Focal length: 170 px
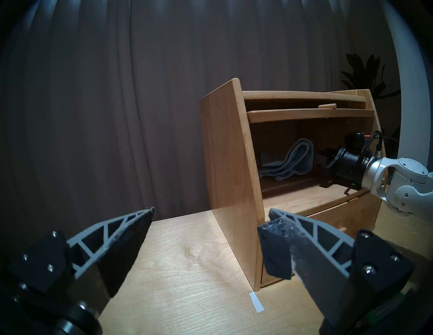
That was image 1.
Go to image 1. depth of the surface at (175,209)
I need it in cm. 113.8
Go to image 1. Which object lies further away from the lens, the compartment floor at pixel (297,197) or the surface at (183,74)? surface at (183,74)
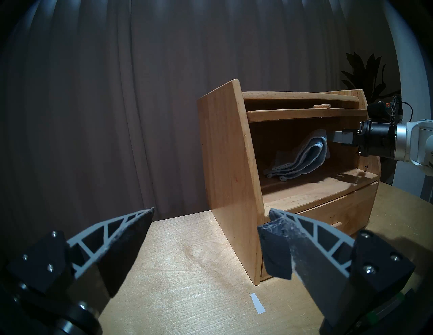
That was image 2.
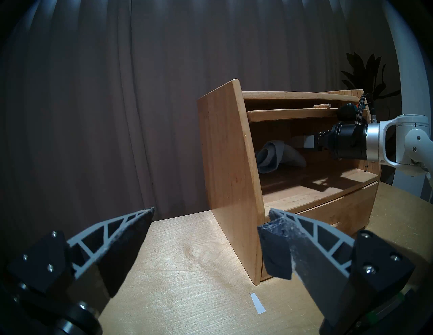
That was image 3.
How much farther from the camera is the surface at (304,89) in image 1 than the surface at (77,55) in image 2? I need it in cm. 43.2
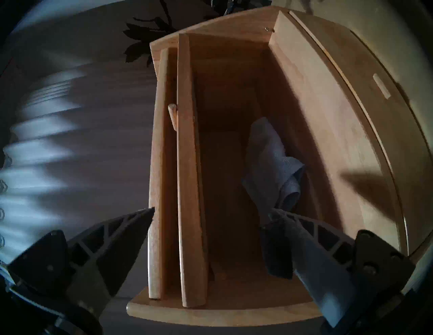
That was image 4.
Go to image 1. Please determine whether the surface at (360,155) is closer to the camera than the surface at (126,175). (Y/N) Y
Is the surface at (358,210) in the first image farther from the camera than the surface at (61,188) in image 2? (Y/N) N
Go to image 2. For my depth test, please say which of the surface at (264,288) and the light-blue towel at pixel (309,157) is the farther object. light-blue towel at pixel (309,157)
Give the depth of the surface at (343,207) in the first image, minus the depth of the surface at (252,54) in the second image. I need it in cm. -71.3
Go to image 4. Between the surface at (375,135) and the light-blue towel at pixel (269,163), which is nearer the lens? surface at (375,135)
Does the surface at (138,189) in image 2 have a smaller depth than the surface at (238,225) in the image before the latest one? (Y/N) N
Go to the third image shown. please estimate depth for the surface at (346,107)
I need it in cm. 29.1
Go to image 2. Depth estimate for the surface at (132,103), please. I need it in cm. 90.7
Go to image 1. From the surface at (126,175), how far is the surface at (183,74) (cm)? 71.9
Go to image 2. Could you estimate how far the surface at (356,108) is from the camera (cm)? 38.7
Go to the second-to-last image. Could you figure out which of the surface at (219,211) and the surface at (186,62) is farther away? surface at (186,62)
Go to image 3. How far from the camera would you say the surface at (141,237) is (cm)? 8.7
